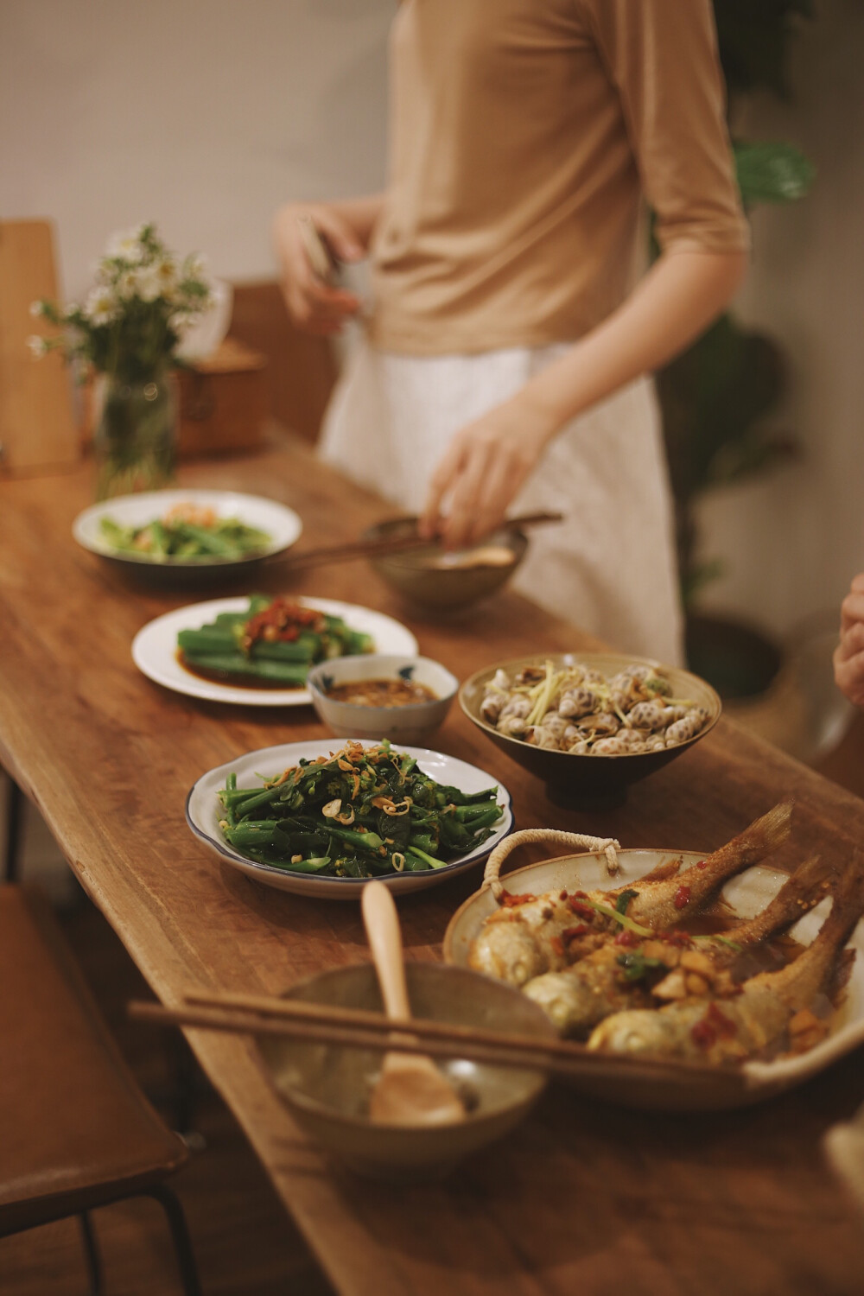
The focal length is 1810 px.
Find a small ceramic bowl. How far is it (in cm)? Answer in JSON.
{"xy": [355, 1072], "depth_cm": 80.4}
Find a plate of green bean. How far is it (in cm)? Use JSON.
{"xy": [347, 816], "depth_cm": 95.9}
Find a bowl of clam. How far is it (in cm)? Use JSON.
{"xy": [591, 718], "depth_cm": 104.8}
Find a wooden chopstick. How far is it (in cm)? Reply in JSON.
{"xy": [420, 1033], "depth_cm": 78.4}
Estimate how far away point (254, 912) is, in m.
0.952
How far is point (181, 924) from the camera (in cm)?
94.3
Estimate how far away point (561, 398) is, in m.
1.353
